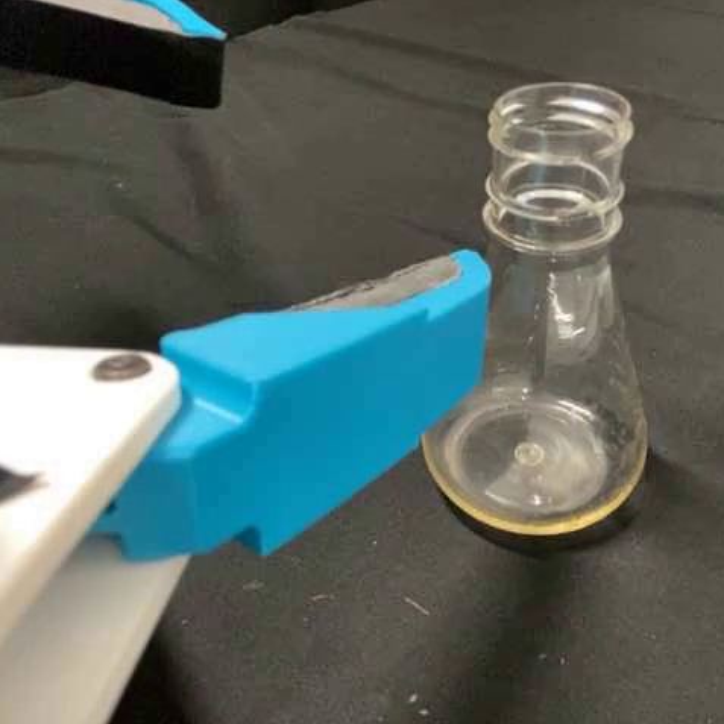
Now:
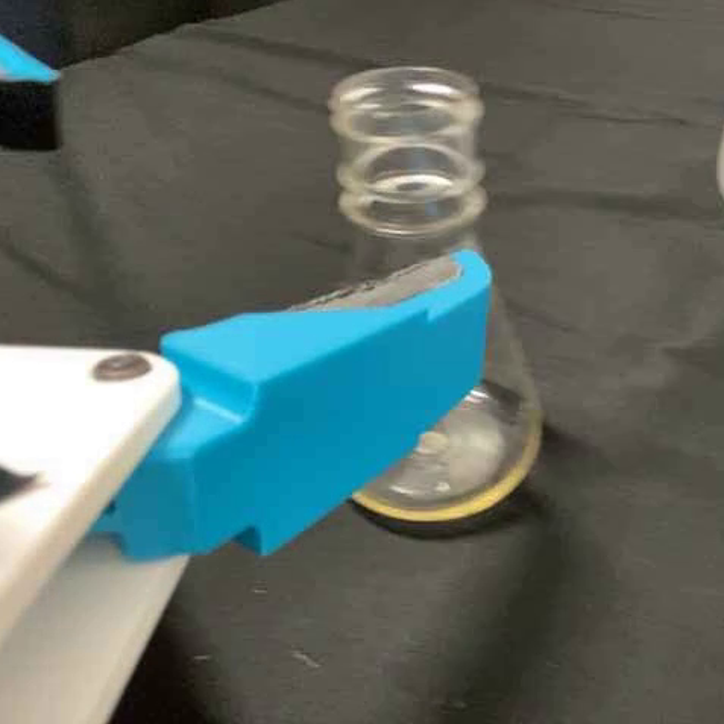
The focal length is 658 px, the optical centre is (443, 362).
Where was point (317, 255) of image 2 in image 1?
[422, 241]
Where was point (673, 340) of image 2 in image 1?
out of view
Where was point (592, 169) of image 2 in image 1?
[695, 169]
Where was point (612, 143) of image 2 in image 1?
[716, 144]
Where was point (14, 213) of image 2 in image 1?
[145, 187]
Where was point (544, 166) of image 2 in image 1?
[645, 164]
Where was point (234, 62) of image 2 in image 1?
[342, 55]
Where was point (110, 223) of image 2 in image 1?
[231, 201]
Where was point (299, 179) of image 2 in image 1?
[405, 168]
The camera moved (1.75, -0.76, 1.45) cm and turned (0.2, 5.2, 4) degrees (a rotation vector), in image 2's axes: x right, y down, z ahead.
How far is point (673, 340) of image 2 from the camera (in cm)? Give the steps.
Match in image 1: out of view, so can't triangulate
Depth by eye ≈ 29.0 cm
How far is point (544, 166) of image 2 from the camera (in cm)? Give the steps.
Match in image 1: (645, 164)
Lens distortion: small
With the camera's turn undone = (645, 164) rotated by (-0.2, -5.2, -4) degrees = (567, 160)
Disparity in x = 567 - 544 = 23 px
Pixels from centre = 567 - 443 = 124 px
Depth = (focal length * move right - pixels from centre * move ahead) / disparity = (658 * 1.75 - 124 * 1.45) / 23 = (1151.5 - 179.8) / 23 = 971.7 / 23 = 42.2 cm
